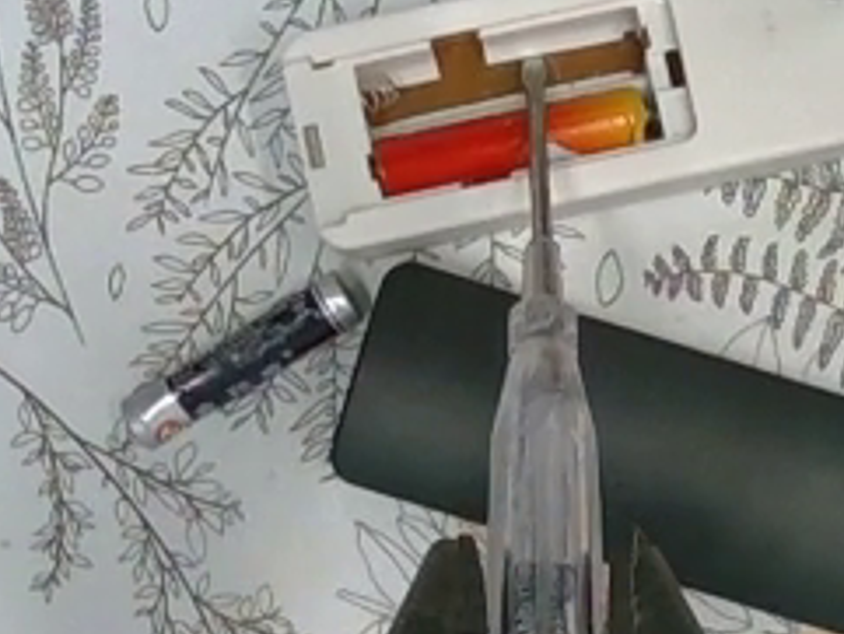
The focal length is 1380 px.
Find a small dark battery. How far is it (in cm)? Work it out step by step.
Position in the image: (327, 306)
Endpoints: (131, 432), (355, 289)
Size in the image = sqrt((355 - 131)**2 + (432 - 289)**2) = 266 px
Actual size ~ 4.4 cm
Distance from the camera = focal length * actual size / size in the image = 1380 * 4.4 / 266 = 22.8 cm
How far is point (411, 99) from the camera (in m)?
0.217
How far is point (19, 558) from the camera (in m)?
0.236
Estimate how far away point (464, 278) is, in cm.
23.4
